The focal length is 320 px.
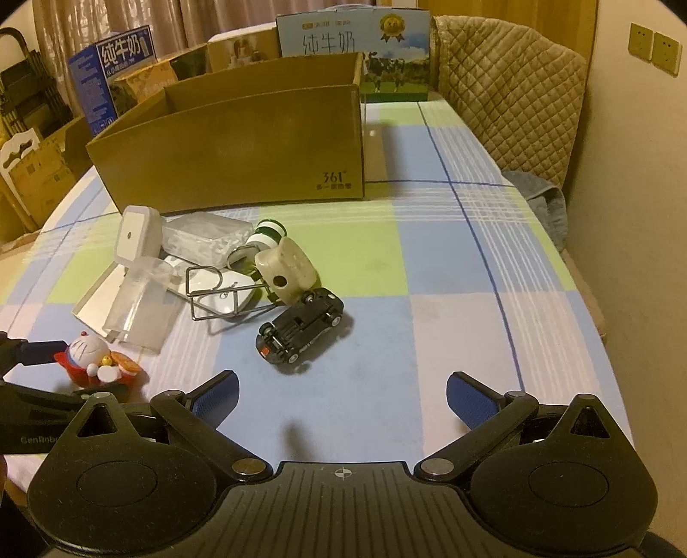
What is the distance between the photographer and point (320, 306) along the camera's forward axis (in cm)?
22.5

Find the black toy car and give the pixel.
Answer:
(301, 329)

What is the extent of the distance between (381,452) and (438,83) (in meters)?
0.712

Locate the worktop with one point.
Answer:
(451, 275)

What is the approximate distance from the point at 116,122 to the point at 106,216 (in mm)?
149

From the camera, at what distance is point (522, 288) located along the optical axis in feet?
0.814

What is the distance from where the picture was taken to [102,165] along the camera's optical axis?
284 millimetres

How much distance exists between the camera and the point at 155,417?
0.243 ft

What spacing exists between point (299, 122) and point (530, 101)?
653 millimetres

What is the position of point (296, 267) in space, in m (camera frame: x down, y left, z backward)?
(-0.021, 0.034, -0.230)

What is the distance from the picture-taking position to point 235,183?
0.320 metres

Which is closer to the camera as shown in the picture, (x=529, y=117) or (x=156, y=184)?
(x=156, y=184)

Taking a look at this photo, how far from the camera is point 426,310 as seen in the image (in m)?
0.243

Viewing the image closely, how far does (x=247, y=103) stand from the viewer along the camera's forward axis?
247mm

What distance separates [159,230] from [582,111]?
3.309ft

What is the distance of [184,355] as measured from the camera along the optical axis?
23.1 centimetres

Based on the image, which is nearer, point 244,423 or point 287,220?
point 244,423

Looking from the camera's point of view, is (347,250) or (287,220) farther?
(287,220)

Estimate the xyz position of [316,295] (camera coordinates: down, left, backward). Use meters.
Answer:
(-0.002, 0.020, -0.231)
